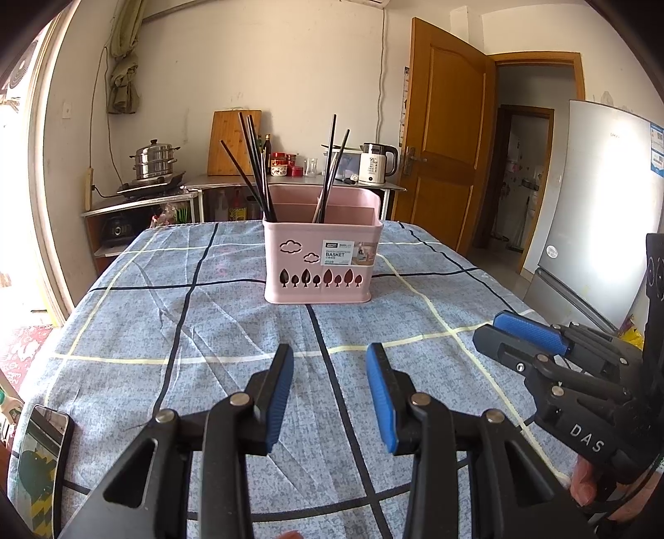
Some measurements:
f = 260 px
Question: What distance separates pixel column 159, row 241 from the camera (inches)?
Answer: About 18.9 in from the camera.

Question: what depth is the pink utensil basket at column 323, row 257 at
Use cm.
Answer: Estimated at 31.5 cm.

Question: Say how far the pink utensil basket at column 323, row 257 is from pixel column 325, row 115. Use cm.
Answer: Looks like 156.6 cm.

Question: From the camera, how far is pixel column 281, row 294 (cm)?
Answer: About 33.4 cm.

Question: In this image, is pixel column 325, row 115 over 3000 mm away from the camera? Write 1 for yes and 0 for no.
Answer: 0

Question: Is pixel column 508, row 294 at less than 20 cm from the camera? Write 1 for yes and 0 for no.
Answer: 0

